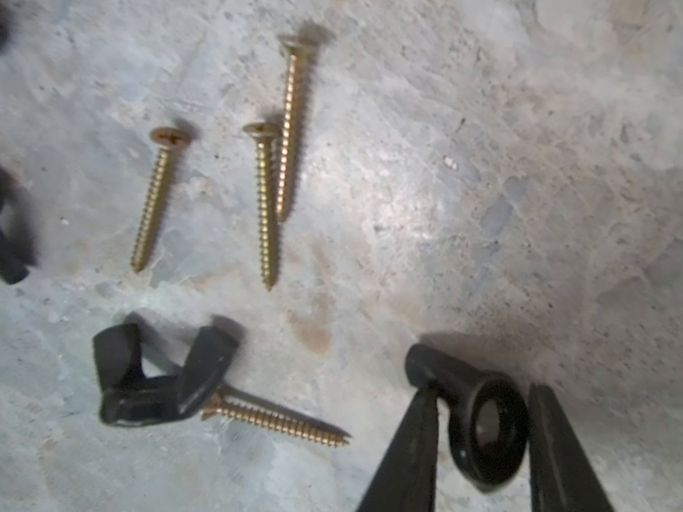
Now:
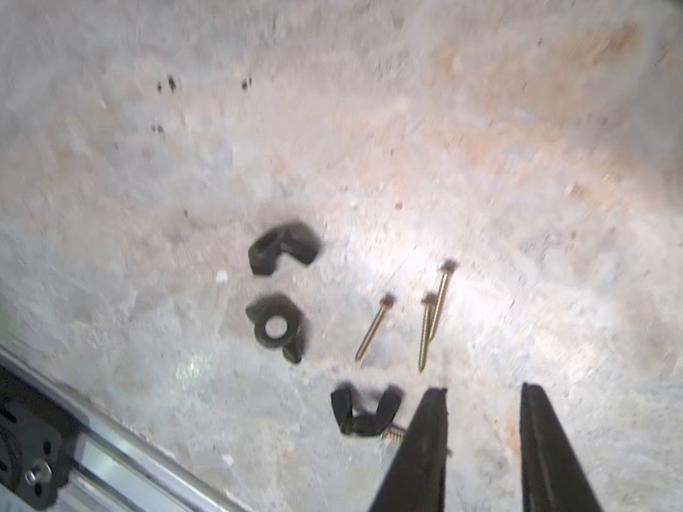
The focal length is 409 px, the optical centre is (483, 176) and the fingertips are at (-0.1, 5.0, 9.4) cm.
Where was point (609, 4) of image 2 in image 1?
out of view
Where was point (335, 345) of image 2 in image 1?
[93, 242]
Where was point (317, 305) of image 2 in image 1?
[37, 158]
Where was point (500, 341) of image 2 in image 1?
[434, 214]
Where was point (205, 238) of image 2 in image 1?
out of view
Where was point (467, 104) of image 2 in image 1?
out of view
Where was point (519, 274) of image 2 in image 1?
[475, 49]
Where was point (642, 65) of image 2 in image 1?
out of view
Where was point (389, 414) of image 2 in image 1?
[213, 368]
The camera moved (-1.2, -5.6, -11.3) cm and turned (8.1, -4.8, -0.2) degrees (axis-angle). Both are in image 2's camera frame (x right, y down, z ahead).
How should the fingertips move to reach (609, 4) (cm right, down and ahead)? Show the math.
Match in image 1: out of view, so can't triangulate
Depth ~ 17.0 cm
Right of the camera ~ 5.2 cm
Down from the camera ~ -6.7 cm
From the fingertips = (right, down, depth) - fingertips = (5.2, -6.7, 17.0) - (-0.1, 5.0, 9.4) = (5.3, -11.7, 7.6) cm
Is that point where the fingertips would close? no
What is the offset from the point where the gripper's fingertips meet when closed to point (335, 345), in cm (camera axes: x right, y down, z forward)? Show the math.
Match in image 1: (93, 242)
Lens distortion: small
With the camera's turn undone = (93, 242) rotated by (-8.1, 4.8, 0.2) degrees = (143, 295)
Parallax in x = 143 - 335 = -192 px
Pixels from centre = 143 - 483 = -340 px
Depth = (focal length * move right - pixels from centre * move ahead) / parallax = (409 * (-1.2) - (-340) * (-11.3)) / (-192) = (-490.8 - 3842) / (-192) = -4332.8 / (-192) = 22.6 cm
Right of the camera ~ -8.2 cm
Down from the camera ~ 8.7 cm
From the fingertips = (right, down, depth) - fingertips = (-8.2, 8.7, 22.6) - (-0.1, 5.0, 9.4) = (-8.1, 3.7, 13.2) cm
Is that point where the fingertips would close? no
